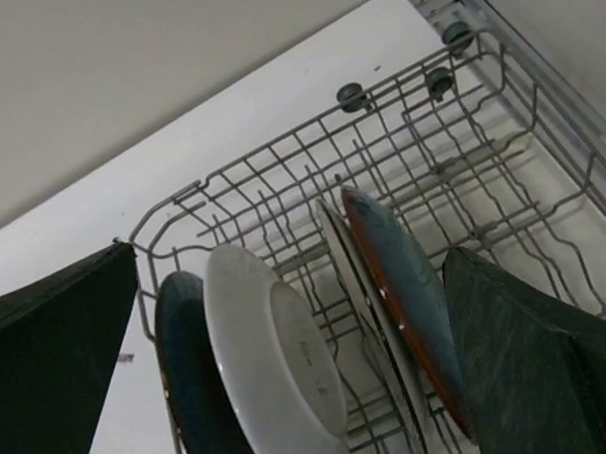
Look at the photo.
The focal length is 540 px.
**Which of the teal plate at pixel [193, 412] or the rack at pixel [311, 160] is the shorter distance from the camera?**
the teal plate

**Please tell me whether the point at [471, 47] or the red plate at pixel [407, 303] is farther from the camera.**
the point at [471, 47]

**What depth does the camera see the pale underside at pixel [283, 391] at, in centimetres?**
35.4 cm

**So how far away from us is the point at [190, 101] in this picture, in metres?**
0.799 m

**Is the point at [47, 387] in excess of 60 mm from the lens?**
yep

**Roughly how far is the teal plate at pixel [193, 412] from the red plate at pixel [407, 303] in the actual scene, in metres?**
0.143 m

